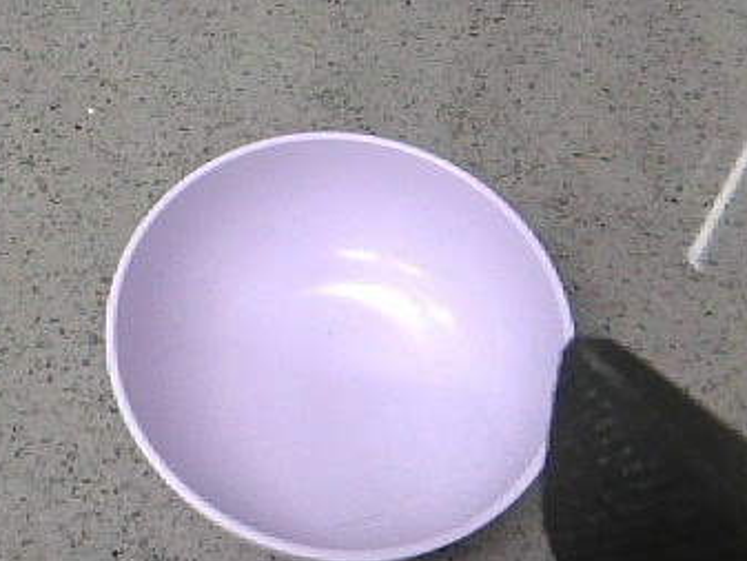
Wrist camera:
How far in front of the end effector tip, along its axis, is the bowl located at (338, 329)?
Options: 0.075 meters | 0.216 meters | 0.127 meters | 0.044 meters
0.216 meters

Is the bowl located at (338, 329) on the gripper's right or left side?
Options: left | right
right

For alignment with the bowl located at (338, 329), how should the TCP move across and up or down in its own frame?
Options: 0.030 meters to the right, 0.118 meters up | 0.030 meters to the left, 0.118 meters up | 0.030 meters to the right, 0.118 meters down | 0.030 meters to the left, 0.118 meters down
0.030 meters to the right, 0.118 meters down

